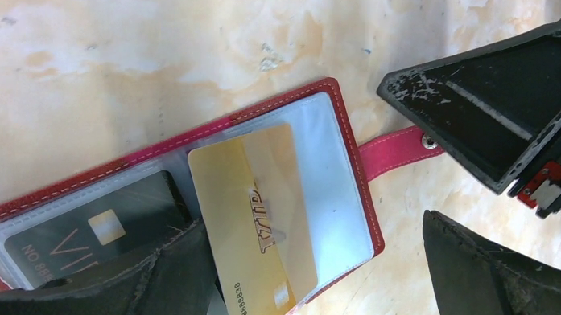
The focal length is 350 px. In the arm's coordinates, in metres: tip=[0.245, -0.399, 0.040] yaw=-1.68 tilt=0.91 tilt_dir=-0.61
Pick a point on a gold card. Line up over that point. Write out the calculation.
Gold card: pixel (250, 206)
Spot straight below the gripper: (295, 209)
Error right in the picture ~ -0.027 m
Error up in the picture ~ 0.006 m
Picture right, in the arm's axes = (cos(yaw), sin(yaw)) = (cos(-1.68), sin(-1.68)) = (-0.109, -0.994)
Picture up, in the arm's axes = (-sin(yaw), cos(yaw)) = (0.994, -0.109)
Move = error right * picture right + error up * picture up = -0.027 * (-0.109, -0.994) + 0.006 * (0.994, -0.109) = (0.009, 0.026) m
New position = tip + move = (0.245, -0.399) + (0.009, 0.026) = (0.254, -0.373) m
Length of the move = sqrt(0.009**2 + 0.026**2) = 0.028 m
Lined up before moving (within 0.02 m)? 0.028 >= 0.02, so no
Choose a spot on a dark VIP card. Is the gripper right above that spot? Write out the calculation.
Dark VIP card: pixel (138, 214)
Spot straight below the gripper: (295, 209)
Error right in the picture ~ -0.068 m
Error up in the picture ~ 0.006 m
Picture right, in the arm's axes = (cos(yaw), sin(yaw)) = (cos(-1.68), sin(-1.68)) = (-0.109, -0.994)
Picture up, in the arm's axes = (-sin(yaw), cos(yaw)) = (0.994, -0.109)
Move = error right * picture right + error up * picture up = -0.068 * (-0.109, -0.994) + 0.006 * (0.994, -0.109) = (0.013, 0.067) m
New position = tip + move = (0.245, -0.399) + (0.013, 0.067) = (0.258, -0.332) m
Length of the move = sqrt(0.013**2 + 0.067**2) = 0.068 m
Lined up (within 0.02 m)? 0.068 >= 0.02, so no
